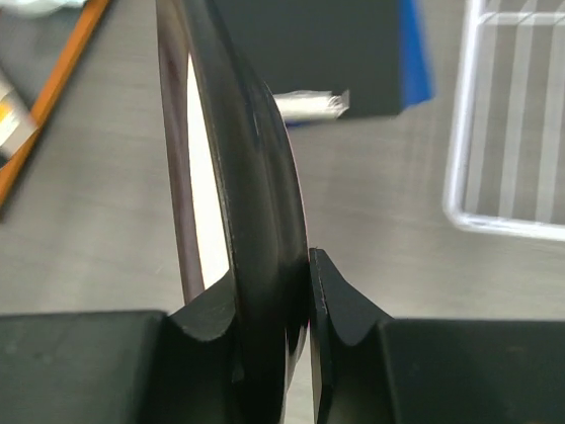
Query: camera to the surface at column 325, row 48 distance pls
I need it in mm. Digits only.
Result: 422
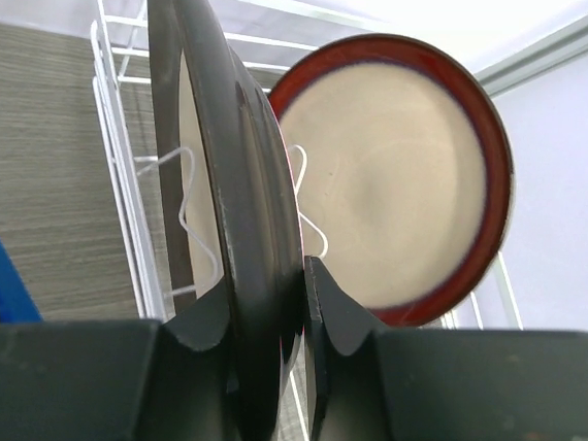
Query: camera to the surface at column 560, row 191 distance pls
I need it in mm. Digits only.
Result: 462
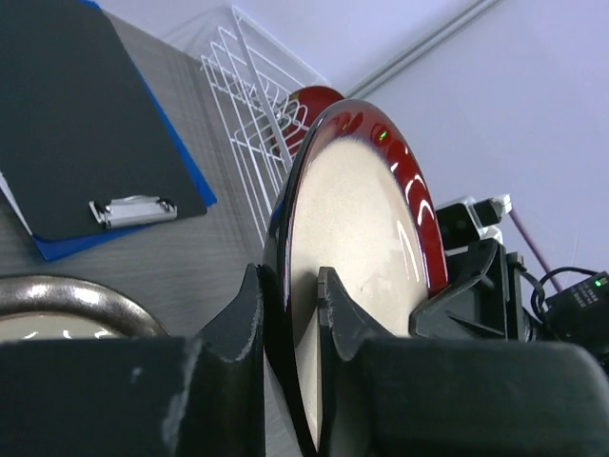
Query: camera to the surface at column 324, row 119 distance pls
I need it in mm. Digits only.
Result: 159
